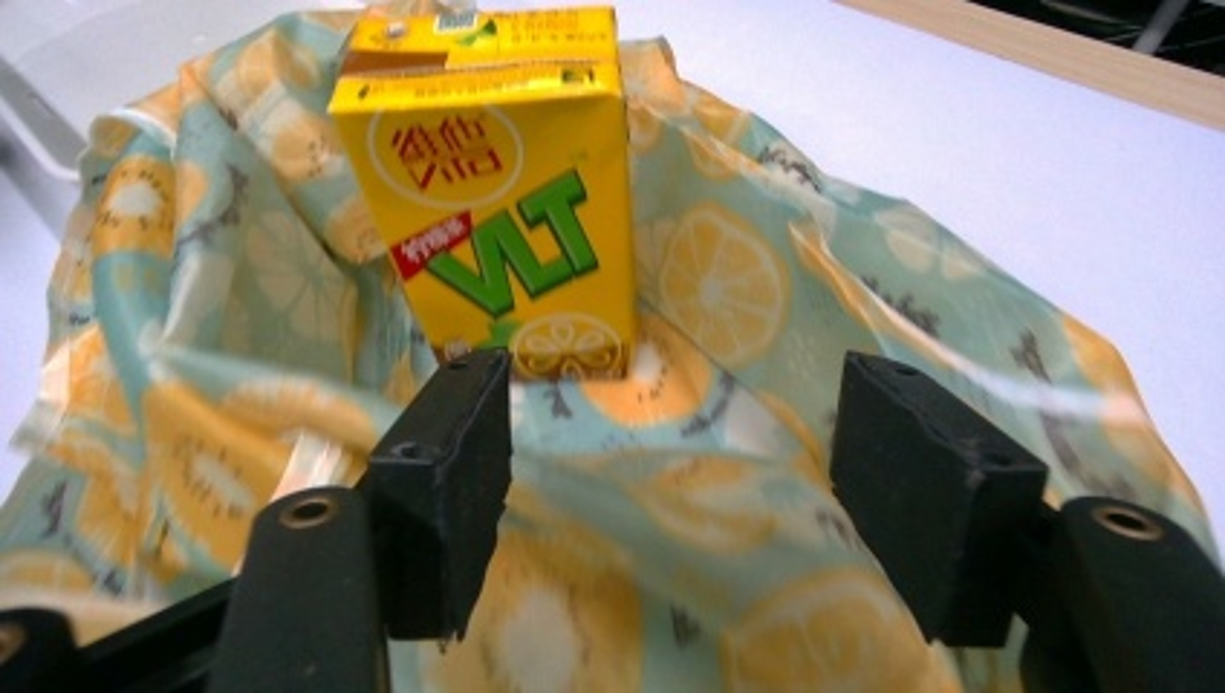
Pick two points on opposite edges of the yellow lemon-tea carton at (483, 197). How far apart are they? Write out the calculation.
Actual size ≈ 6.3 cm
Endpoints: (367, 204), (627, 190)
Size in the image = √((627 - 367)² + (204 - 190)²) = 260 px
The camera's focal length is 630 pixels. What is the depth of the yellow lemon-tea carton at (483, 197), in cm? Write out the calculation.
Depth = focal length × actual size / size in the image = 630 × 6.3 / 260 = 15.3 cm
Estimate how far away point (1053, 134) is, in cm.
28.6
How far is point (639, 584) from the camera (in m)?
0.123
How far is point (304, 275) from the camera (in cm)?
18.8
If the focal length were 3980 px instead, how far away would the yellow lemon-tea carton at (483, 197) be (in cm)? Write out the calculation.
Depth = focal length × actual size / size in the image = 3980 × 6.3 / 260 = 96.4 cm
